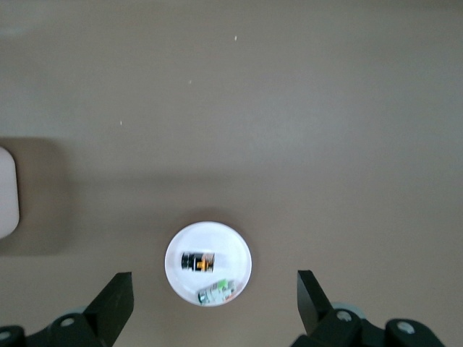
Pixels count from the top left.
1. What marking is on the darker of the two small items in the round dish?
an orange patch on black
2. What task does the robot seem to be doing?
sorting or picking up small items
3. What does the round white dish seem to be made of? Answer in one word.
plastic
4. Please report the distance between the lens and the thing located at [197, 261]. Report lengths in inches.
23.2
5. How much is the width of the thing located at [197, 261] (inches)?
1.5
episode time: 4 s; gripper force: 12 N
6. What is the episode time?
4 s
